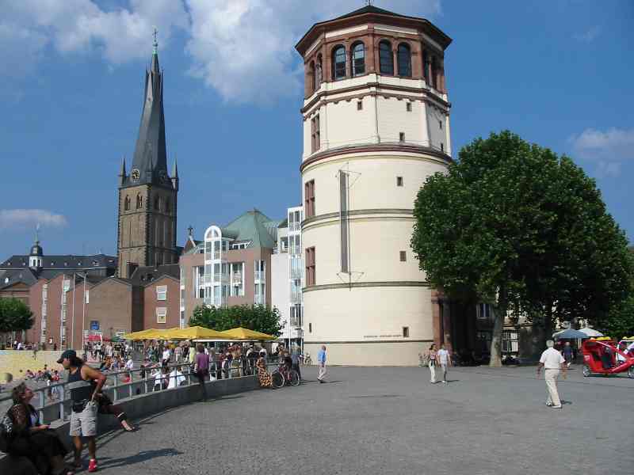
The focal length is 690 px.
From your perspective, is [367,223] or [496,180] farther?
[367,223]

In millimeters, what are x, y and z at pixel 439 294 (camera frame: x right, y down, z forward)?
(7867, 3641, 44281)

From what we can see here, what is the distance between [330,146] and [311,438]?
34.3 metres

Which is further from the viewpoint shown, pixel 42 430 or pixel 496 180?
pixel 496 180

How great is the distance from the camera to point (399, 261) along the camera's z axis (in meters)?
44.1

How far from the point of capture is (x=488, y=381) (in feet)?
94.0

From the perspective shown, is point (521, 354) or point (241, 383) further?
point (521, 354)

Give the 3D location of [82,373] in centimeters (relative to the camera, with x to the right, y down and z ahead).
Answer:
(-388, 224, 1138)

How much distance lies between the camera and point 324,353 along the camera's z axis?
31406 millimetres

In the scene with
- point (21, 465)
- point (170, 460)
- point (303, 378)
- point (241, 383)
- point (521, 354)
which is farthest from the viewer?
point (521, 354)

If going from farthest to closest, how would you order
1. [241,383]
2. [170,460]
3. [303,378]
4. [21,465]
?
[303,378] > [241,383] > [170,460] > [21,465]

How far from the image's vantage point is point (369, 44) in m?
46.1

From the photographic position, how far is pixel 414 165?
45.4 m

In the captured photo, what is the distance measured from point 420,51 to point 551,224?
16.7 m

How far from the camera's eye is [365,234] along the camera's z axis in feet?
145

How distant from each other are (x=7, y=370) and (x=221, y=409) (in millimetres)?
68758

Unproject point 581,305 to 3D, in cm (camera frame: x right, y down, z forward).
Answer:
(1637, 425, 4269)

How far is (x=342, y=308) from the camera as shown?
44188 mm

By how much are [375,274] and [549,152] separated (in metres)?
12.8

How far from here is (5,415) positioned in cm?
998

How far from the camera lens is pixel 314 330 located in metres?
46.0

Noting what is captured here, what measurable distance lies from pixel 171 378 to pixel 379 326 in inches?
866

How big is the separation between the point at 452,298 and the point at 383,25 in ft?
61.8
